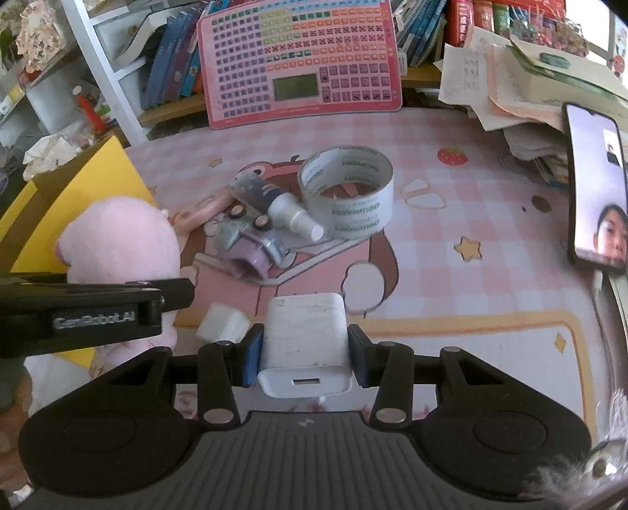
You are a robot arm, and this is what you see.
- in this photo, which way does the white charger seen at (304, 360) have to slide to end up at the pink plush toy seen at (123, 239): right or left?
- left
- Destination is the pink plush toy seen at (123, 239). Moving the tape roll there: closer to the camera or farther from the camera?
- closer
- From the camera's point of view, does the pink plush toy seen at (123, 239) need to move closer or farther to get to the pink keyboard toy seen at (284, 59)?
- farther
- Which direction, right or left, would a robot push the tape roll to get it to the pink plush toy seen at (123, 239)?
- left
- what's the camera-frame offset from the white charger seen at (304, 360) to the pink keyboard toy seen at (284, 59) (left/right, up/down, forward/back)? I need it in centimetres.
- left 3.0cm, then up 34.7cm, then forward 25.2cm
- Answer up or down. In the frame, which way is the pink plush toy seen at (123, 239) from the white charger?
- up
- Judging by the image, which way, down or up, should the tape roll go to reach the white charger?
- down
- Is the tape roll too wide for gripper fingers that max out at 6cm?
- yes
